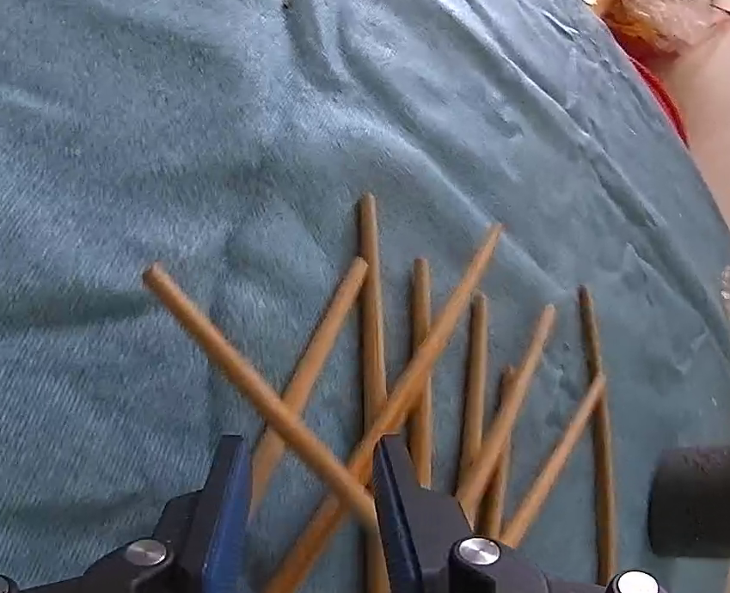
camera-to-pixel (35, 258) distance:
0.11 metres
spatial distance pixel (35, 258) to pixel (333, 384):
0.09 metres
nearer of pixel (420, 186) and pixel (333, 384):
Pixel (333, 384)
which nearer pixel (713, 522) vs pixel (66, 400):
Pixel (66, 400)
